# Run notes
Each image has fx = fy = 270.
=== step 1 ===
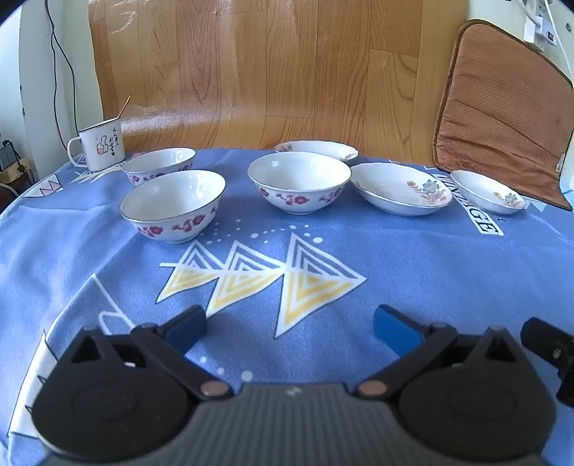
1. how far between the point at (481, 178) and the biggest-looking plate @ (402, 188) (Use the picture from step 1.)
about 15.7 cm
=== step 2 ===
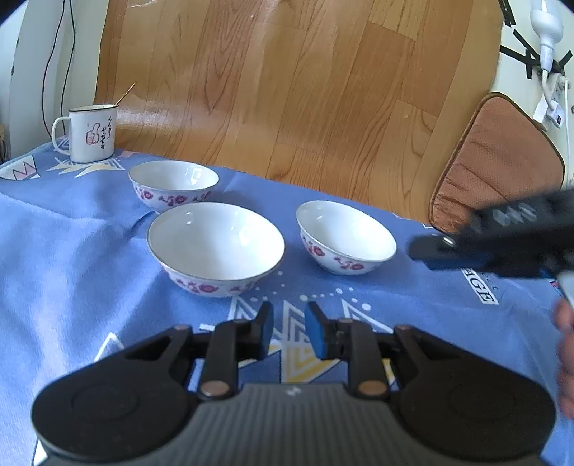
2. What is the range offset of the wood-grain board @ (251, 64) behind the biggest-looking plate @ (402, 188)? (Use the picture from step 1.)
about 10.0 cm
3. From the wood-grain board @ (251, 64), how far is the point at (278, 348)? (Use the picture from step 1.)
about 45.5 cm
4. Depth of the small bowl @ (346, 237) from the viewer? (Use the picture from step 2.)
about 25.5 cm
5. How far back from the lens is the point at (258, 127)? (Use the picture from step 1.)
about 44.0 cm
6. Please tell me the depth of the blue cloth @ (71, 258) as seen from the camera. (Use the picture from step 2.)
about 14.9 cm
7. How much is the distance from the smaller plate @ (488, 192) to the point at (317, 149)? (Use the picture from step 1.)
about 26.9 cm
